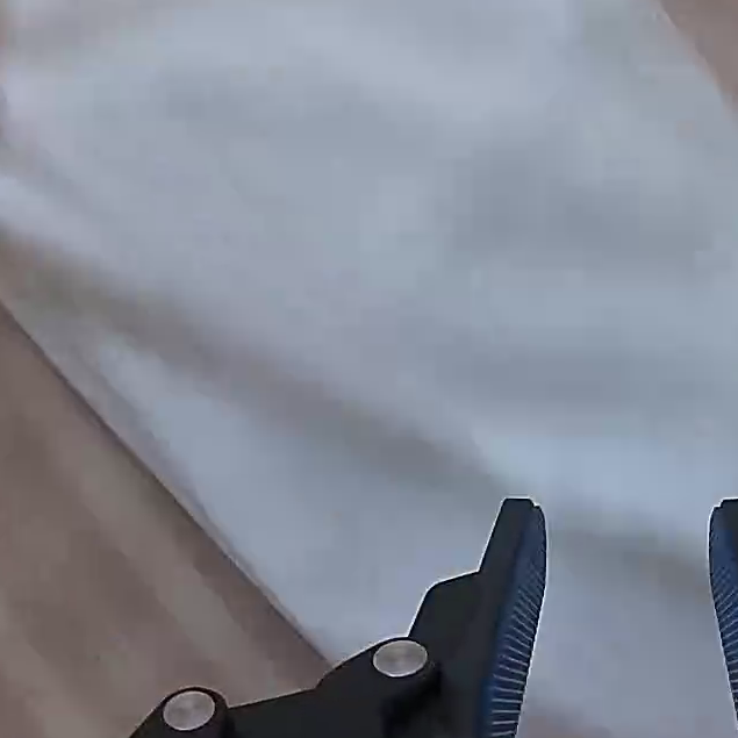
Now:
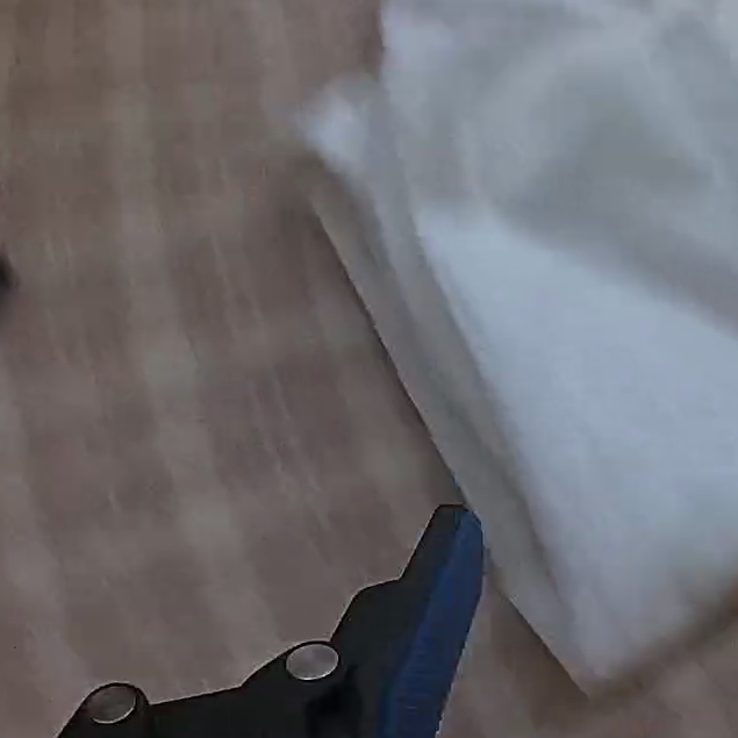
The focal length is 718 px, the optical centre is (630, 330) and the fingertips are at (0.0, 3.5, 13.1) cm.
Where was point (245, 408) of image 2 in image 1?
out of view
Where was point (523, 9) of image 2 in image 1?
[144, 4]
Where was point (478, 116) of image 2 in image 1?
[121, 126]
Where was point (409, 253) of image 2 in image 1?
[78, 281]
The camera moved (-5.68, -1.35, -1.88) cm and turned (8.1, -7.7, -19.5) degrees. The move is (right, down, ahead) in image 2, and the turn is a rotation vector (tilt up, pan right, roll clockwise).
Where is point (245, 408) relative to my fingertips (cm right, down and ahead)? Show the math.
Match in image 1: out of view, so can't triangulate
Estimated depth ~ 15.2 cm
Right of the camera ~ -9.1 cm
Down from the camera ~ 1.9 cm
Offset = (right, down, depth) - fingertips = (-9.1, 1.9, 15.2) - (0.0, 3.5, 13.1) = (-9.1, -1.6, 2.1) cm
If I closed now, would that point be between the fingertips? no
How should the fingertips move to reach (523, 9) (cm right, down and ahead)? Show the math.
Match in image 1: (144, 4)
Lens distortion: too large to triangulate
Estimated depth ~ 22.4 cm
Right of the camera ~ -3.6 cm
Down from the camera ~ -10.8 cm
Offset = (right, down, depth) - fingertips = (-3.6, -10.8, 22.4) - (0.0, 3.5, 13.1) = (-3.6, -14.3, 9.3) cm
If I closed now, would that point be between the fingertips? no
